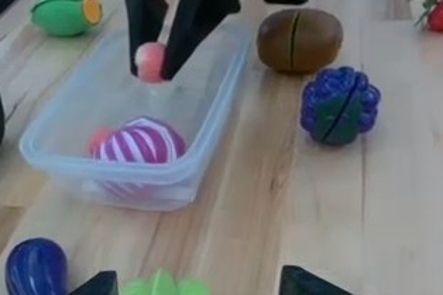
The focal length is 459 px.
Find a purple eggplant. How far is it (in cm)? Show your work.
Pixel: (37, 274)
Opposite edges: (7, 291), (67, 261)
Size in the image = √((67 - 7)² + (291 - 261)²) = 67 px
Real size ≈ 3.6 cm
Distance = focal length × real size / size in the image = 459 × 3.6 / 67 = 24.7 cm
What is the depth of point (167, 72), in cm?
32.7
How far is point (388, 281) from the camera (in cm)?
23.5
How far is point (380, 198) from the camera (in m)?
0.274
